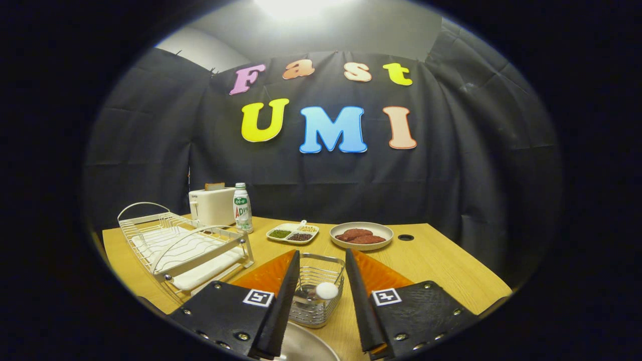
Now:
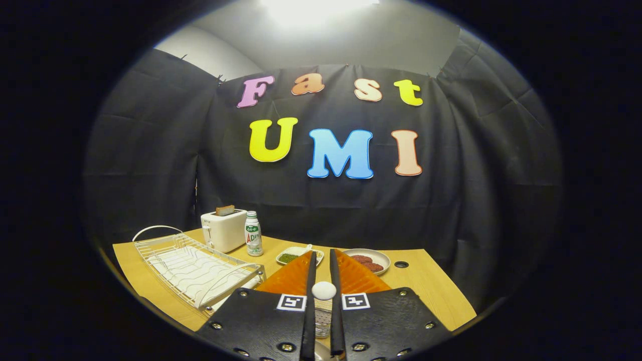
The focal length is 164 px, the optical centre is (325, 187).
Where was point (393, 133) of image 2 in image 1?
[385, 109]
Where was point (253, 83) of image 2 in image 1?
[245, 72]
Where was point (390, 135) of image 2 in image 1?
[382, 111]
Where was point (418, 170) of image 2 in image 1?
[413, 144]
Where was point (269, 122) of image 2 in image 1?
[260, 105]
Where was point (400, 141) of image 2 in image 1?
[393, 116]
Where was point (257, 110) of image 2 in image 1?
[249, 95]
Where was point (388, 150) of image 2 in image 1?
[380, 125]
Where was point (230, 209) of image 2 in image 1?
[220, 186]
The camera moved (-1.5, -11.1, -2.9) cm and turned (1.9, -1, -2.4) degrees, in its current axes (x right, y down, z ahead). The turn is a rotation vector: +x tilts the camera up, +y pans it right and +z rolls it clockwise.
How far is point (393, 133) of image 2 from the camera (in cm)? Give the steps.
Same point in image 1: (385, 109)
Lens distortion: too large to triangulate
Depth by eye ≈ 82.6 cm
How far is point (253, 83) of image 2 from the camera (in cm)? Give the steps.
Same point in image 1: (245, 72)
Lens distortion: too large to triangulate
Depth by eye ≈ 89.3 cm
